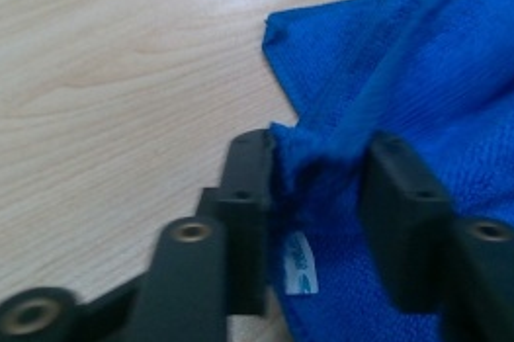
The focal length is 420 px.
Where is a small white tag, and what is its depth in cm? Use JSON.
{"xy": [299, 262], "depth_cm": 10.4}
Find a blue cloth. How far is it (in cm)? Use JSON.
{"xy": [507, 59], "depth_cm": 12.9}
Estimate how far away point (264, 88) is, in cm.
16.2
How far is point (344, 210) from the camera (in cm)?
10.3
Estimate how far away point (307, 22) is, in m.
0.177
